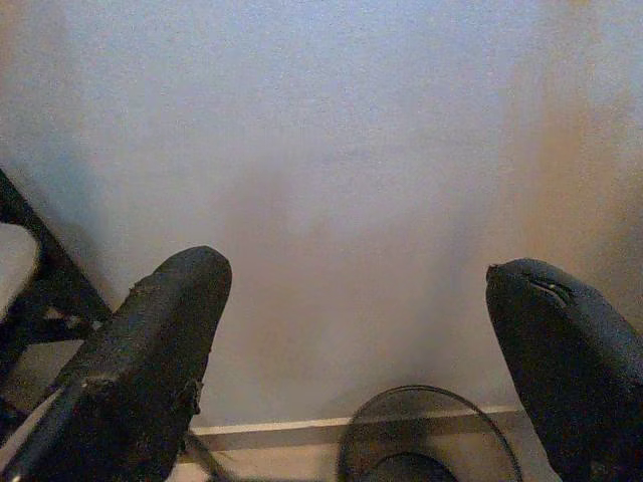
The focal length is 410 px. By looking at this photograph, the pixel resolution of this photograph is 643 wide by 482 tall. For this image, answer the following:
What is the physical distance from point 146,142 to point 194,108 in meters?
0.05

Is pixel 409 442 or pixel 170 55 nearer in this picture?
pixel 170 55

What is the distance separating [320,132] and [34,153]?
0.24 metres

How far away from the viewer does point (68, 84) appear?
298 millimetres

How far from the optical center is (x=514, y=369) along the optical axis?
89 mm

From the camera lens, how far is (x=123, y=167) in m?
0.35

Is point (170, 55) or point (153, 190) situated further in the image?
point (153, 190)

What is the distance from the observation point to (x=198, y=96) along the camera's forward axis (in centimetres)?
30.5

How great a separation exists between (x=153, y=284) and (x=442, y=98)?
0.29 m

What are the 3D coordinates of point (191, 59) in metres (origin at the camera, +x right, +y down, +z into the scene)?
(-0.093, -0.127, 0.286)

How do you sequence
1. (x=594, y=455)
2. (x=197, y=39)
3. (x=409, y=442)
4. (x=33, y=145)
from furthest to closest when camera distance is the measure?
(x=409, y=442)
(x=33, y=145)
(x=197, y=39)
(x=594, y=455)

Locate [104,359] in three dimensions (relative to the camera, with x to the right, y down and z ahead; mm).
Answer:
(-32, 18, 60)

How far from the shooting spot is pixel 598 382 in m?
0.06

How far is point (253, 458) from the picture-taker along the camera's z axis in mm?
820

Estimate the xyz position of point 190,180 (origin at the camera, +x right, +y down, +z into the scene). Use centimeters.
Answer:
(-11.8, -5.3, 35.9)

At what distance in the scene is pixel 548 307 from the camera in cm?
7.6

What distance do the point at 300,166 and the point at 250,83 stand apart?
0.08m

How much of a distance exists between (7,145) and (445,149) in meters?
0.36

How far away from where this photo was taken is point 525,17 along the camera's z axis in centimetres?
27.0

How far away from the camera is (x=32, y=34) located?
0.901 ft

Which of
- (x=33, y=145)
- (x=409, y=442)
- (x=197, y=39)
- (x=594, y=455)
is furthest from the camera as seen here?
(x=409, y=442)

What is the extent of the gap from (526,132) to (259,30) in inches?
8.74

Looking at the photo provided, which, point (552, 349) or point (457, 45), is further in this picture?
point (457, 45)
